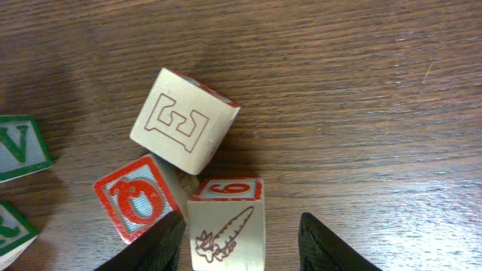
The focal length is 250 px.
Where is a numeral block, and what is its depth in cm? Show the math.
Location: (141, 193)
Edges: (109, 216), (182, 176)
Apparent size = sqrt((182 - 109)^2 + (216 - 176)^2) = 83 px
True size: about 3.3 cm
Depth = focal length * true size / apparent size = 250 * 3.3 / 83 = 9.9 cm
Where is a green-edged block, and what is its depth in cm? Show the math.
Location: (24, 153)
Edges: (26, 115), (26, 174)
Apparent size = 174 - 115 = 59 px
True size: about 3.1 cm
Depth = focal length * true size / apparent size = 250 * 3.1 / 59 = 13.1 cm
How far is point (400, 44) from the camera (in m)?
0.11
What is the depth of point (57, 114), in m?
0.13
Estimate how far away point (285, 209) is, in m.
0.12
